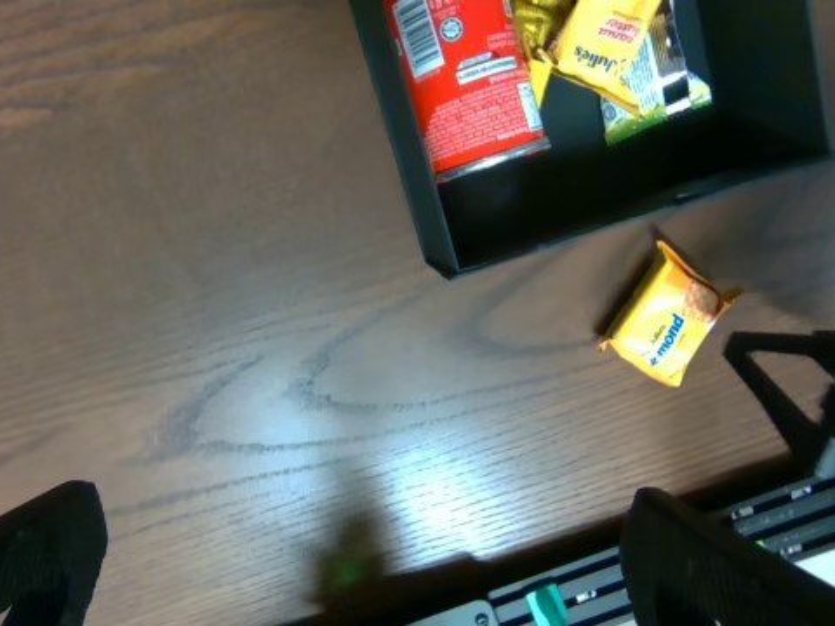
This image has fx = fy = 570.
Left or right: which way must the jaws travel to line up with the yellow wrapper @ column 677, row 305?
The answer is right.
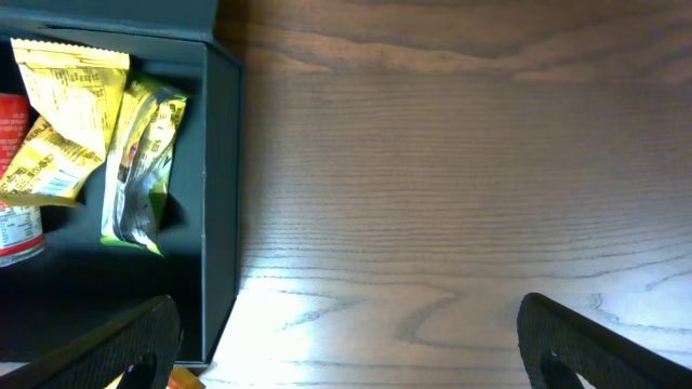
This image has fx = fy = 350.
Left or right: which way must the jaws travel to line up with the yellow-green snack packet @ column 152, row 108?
The answer is left.
